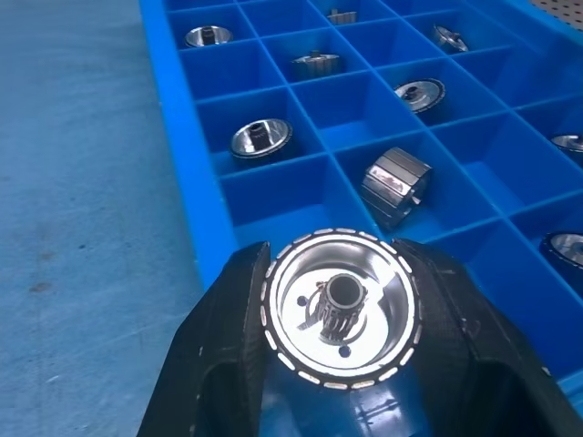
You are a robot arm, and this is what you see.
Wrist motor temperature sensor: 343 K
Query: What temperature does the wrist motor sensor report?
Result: 343 K
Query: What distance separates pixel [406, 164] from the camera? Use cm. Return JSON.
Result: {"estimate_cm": 17}
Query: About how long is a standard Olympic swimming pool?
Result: A standard Olympic swimming pool is 50 metres long.
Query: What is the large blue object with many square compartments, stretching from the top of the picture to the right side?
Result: A divided tray
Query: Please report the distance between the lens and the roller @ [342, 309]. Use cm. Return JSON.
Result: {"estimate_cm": 8}
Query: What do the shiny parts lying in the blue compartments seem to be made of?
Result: They seem to be made of metal.
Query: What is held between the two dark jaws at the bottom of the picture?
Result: A round, silvery metal part
